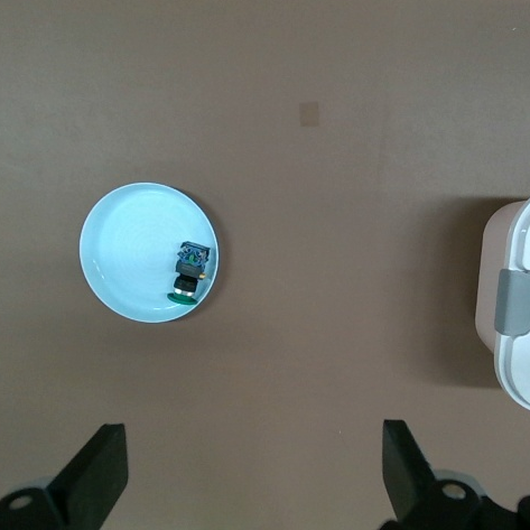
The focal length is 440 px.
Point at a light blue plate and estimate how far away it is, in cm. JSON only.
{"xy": [136, 230], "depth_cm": 57.7}
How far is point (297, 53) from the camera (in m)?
0.535
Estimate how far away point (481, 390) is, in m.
0.590
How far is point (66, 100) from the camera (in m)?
0.558
